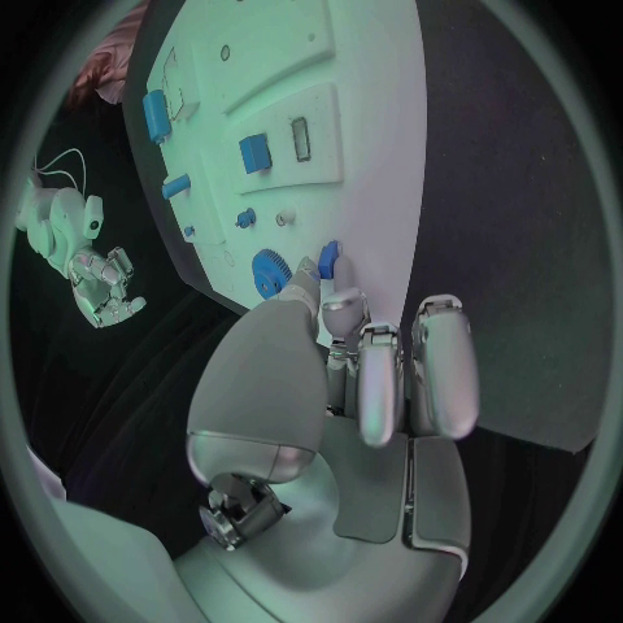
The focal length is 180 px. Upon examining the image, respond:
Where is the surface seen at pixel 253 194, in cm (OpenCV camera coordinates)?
(-6.3, -9.8, 16.3)

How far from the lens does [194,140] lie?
5.87 inches

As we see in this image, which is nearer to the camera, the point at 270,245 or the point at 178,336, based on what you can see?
the point at 270,245

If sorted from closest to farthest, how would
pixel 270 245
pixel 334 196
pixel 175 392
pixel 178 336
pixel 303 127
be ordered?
pixel 303 127, pixel 334 196, pixel 270 245, pixel 175 392, pixel 178 336

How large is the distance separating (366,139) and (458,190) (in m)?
0.063

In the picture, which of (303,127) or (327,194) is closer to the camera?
(303,127)

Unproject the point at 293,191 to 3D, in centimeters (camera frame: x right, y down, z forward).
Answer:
(-1.8, -8.3, 14.0)

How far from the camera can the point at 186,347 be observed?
2.290 feet

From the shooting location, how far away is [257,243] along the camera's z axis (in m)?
0.205

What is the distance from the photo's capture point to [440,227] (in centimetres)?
9.9

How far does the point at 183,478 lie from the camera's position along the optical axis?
0.352m

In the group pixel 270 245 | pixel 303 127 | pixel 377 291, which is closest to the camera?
pixel 303 127

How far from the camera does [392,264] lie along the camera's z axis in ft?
0.438

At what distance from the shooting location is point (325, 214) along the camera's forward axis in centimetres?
13.9

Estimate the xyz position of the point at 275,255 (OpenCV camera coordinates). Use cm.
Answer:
(-4.4, -5.2, 19.6)

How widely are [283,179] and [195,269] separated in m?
0.390

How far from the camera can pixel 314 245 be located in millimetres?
165

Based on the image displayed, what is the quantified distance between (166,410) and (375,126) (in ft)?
2.697

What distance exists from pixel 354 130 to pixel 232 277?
0.265m

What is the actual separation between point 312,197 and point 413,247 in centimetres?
8.5

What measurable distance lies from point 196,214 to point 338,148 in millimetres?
229

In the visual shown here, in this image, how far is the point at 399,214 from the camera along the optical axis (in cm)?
10.7

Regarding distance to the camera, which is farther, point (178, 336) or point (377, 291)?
point (178, 336)
